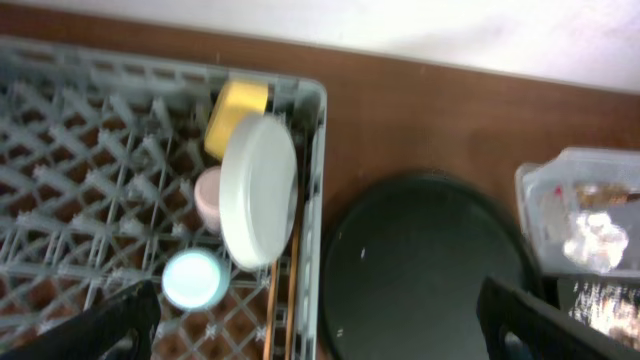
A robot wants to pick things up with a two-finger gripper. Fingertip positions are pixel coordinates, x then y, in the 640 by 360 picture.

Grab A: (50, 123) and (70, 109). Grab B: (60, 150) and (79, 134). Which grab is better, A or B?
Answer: B

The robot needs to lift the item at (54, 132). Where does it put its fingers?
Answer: [[57, 148], [81, 135]]

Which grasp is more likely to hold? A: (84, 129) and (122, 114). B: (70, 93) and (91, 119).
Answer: B

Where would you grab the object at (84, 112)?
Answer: [[59, 102], [104, 107]]

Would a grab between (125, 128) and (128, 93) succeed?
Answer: Yes

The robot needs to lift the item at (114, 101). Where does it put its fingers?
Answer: [[110, 112], [137, 113]]

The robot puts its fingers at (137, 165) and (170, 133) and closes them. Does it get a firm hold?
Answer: Yes

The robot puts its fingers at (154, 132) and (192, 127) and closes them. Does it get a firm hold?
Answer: No

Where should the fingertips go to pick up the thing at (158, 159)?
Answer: [[136, 162], [173, 137]]

